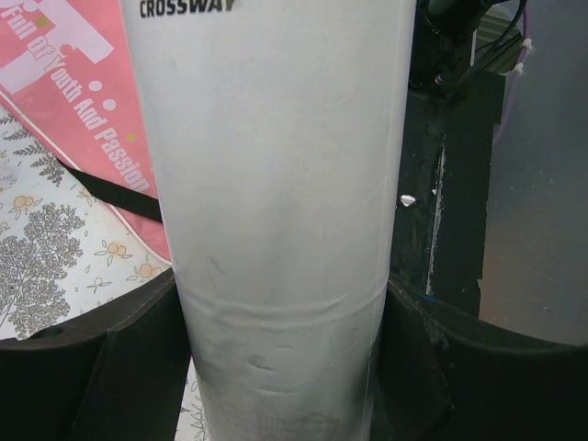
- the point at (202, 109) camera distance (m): 0.07
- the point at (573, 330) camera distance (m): 0.36
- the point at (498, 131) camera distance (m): 0.40
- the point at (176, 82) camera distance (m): 0.07
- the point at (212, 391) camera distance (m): 0.11
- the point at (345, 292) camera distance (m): 0.09
